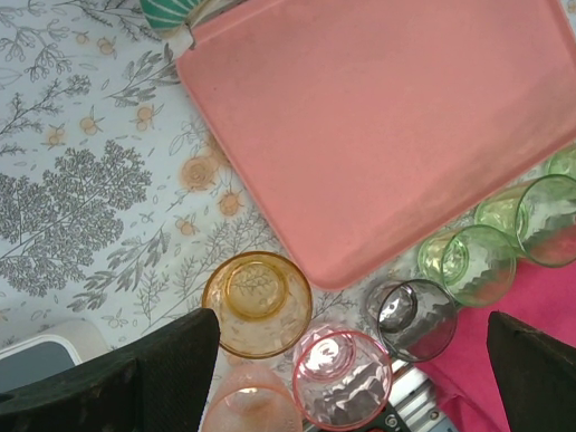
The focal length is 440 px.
In the left-right direction, how far is the salmon-pink tray at x=385, y=118 from the fingers? Reply in plain English.
Just about 3.3 centimeters right.
How far is the salmon-pink tray at x=385, y=118 beyond where the jaws currently end, along the gripper axis? Reply in plain English.
About 30.7 centimeters.
